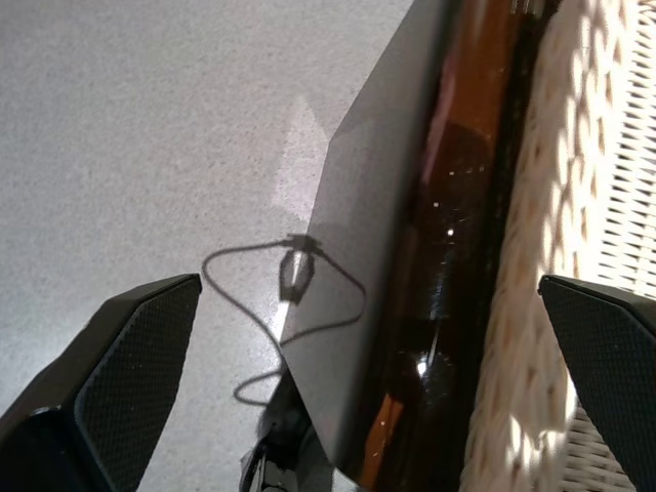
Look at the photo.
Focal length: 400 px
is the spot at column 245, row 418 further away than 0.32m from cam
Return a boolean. true
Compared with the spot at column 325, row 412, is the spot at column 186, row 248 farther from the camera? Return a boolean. true
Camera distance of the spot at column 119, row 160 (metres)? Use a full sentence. The camera's distance to the spot at column 119, row 160 comes out to 0.542m.
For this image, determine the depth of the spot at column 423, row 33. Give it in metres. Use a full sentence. The spot at column 423, row 33 appears at a camera distance of 0.216m.
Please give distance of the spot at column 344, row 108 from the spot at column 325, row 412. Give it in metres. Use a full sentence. The distance from the spot at column 344, row 108 to the spot at column 325, row 412 is 0.440m.
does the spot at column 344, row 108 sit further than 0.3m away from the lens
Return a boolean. true
